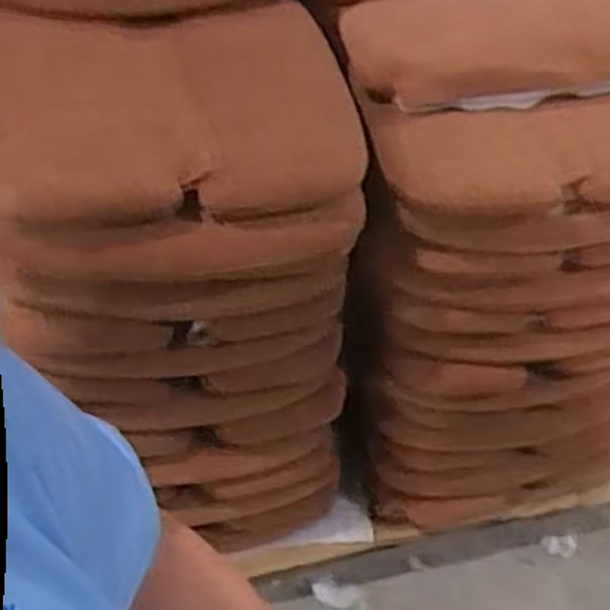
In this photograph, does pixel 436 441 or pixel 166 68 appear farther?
pixel 436 441

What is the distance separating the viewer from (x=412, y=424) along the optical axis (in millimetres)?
1401

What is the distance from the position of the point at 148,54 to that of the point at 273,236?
0.31 metres

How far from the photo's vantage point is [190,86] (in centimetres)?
115.9

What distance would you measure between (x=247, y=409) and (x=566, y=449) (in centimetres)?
55.1

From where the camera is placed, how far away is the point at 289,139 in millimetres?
1145

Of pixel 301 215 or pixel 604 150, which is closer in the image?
pixel 301 215

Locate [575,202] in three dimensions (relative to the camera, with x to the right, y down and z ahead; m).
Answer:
(0.339, -0.129, 1.139)

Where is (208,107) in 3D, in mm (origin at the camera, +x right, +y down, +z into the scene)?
(-119, -244, 1154)

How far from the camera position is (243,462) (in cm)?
132.4

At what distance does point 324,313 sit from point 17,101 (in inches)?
17.30

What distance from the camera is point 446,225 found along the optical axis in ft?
3.70

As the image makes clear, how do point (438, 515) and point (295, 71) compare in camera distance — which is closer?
point (295, 71)

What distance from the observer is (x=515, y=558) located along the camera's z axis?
1616 millimetres

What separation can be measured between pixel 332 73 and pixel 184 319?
0.38 metres

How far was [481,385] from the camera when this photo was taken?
4.379 ft

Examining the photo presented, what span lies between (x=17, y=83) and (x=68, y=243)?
0.23 m

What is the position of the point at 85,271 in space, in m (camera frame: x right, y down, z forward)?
(-0.243, -0.037, 1.040)

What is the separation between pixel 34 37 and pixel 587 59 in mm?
715

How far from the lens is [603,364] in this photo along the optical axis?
1357 millimetres

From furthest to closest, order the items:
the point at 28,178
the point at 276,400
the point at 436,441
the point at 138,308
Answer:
the point at 436,441 > the point at 276,400 > the point at 138,308 > the point at 28,178

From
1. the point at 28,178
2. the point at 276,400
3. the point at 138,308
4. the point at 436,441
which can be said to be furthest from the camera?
the point at 436,441

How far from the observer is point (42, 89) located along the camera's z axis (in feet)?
3.58
